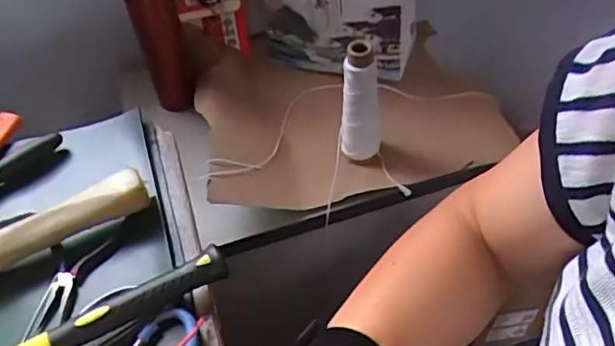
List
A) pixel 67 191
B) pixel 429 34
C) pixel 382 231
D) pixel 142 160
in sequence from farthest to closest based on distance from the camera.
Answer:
pixel 429 34 > pixel 382 231 > pixel 67 191 > pixel 142 160

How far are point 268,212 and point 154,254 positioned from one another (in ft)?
0.708

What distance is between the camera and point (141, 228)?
50.7cm

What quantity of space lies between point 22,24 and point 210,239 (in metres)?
0.642

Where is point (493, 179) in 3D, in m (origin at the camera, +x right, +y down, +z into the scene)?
(0.123, 0.004, 0.364)

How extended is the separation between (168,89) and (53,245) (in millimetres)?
494

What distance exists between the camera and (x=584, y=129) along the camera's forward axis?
276mm

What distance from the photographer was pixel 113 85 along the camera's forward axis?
3.177 feet

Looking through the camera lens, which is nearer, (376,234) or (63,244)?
(63,244)

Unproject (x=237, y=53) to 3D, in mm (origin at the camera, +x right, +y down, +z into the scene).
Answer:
(-119, -202, 931)

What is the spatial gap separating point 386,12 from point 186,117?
1.197 ft

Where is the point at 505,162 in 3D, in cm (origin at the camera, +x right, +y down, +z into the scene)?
(12.8, -0.7, 35.5)

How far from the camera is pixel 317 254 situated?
74.6cm

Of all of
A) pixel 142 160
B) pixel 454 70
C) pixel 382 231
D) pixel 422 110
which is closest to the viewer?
pixel 142 160

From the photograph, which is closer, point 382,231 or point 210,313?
point 210,313

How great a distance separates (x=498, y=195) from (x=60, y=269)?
363 mm

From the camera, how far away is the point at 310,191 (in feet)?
3.685

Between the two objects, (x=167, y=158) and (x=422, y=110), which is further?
(x=422, y=110)

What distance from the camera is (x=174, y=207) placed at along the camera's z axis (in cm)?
52.4

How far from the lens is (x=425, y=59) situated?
1.006 metres

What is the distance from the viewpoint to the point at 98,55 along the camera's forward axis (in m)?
0.924

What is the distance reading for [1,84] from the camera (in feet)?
3.969

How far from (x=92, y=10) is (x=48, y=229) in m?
0.473
